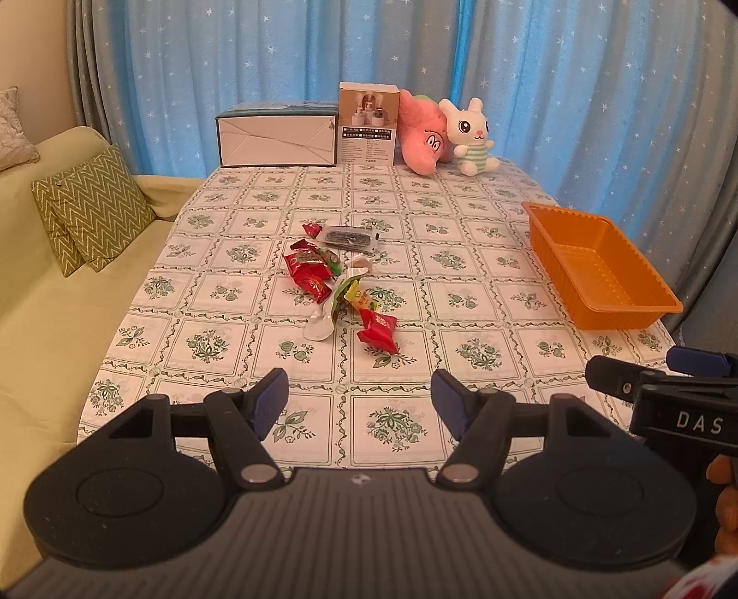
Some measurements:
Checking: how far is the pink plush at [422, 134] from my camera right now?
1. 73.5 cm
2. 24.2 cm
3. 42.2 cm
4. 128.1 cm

1

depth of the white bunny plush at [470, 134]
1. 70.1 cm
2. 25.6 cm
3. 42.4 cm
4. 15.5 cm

1

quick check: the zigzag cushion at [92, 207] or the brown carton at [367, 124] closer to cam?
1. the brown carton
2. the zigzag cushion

1

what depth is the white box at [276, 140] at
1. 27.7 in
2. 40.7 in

1

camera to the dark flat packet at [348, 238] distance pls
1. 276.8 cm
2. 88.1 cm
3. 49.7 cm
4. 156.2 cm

3

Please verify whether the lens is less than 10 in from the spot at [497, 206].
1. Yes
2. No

2

